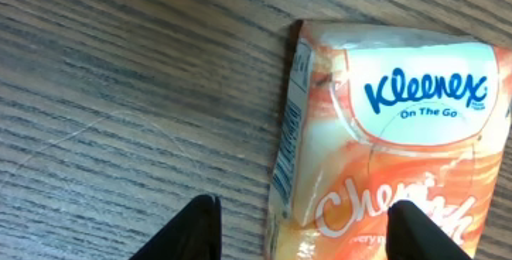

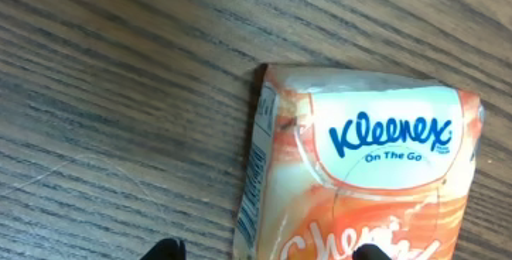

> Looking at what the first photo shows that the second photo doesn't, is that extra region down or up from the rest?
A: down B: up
A
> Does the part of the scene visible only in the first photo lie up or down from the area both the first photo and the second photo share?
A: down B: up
A
